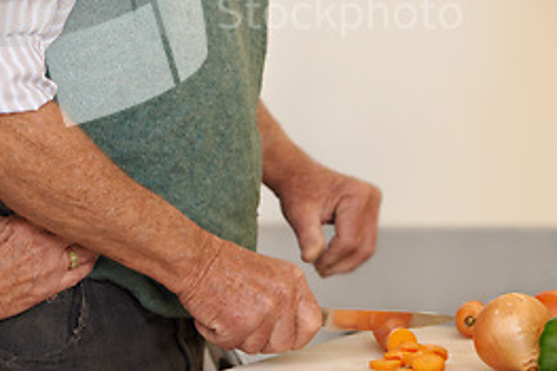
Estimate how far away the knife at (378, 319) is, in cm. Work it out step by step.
Edge pixels: (322, 320), (449, 320)
Physical span across the view ≈ 10.6 cm
Apparent span = 449 − 322 = 127 px
Focal length ≈ 2380 px
Distance = focal length × physical span / apparent span = 2380 × 10.6 / 127 = 198.6 cm
